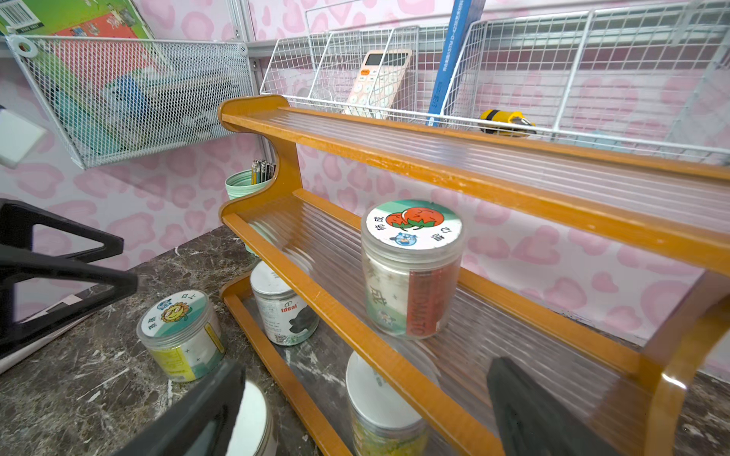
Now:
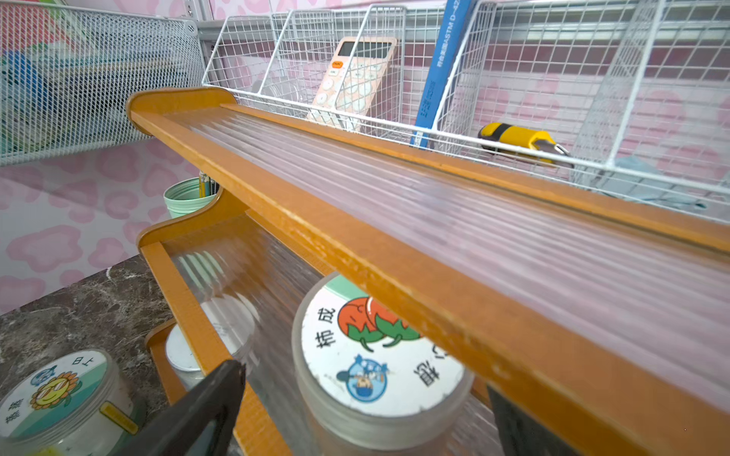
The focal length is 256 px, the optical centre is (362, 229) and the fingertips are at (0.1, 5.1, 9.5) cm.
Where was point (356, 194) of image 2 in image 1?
[394, 148]
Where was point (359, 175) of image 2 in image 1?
[394, 140]
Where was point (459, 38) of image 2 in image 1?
[459, 48]
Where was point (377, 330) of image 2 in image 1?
[409, 224]
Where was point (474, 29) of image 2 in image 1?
[471, 41]
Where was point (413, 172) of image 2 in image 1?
[429, 137]
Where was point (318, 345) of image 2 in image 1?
[377, 229]
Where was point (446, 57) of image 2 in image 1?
[449, 63]
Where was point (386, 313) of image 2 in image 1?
[414, 217]
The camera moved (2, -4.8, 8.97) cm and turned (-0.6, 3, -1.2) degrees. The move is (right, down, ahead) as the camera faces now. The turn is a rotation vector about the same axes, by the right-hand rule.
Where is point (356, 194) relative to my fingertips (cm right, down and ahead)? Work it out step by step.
In image 1: (394, 148)
Lens distortion: small, but non-square pixels can throw off triangulation
Depth by eye ≈ 11.8 cm
Right of the camera = (x - centre x) × depth / focal length = (356 - 362) × 11.8 / 256 = -0.3 cm
Down from the camera = (y - centre y) × depth / focal length = (194 - 229) × 11.8 / 256 = -1.6 cm
Offset = (right, down, depth) - fingertips = (-0.3, -1.6, 11.8) - (0.1, 5.1, 9.5) = (-0.4, -6.7, 2.3) cm
Between the fingers? no
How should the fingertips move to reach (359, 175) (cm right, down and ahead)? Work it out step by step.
In image 1: (394, 140)
Lens distortion: small, but non-square pixels can throw off triangulation
Depth by eye ≈ 13.6 cm
Right of the camera ≈ -0.2 cm
Down from the camera ≈ -2.6 cm
Offset = (right, down, depth) - fingertips = (-0.2, -2.6, 13.6) - (0.1, 5.1, 9.5) = (-0.3, -7.7, 4.1) cm
Between the fingers? no
